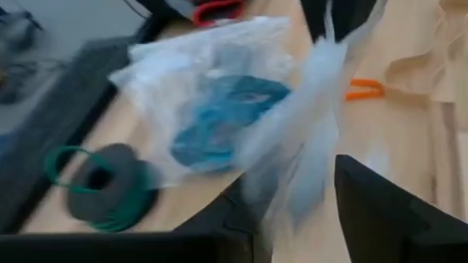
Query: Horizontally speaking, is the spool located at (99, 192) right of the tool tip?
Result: no
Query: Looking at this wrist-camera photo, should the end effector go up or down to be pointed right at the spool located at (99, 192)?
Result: down
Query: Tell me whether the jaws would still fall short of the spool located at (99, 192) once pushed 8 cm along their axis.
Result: yes
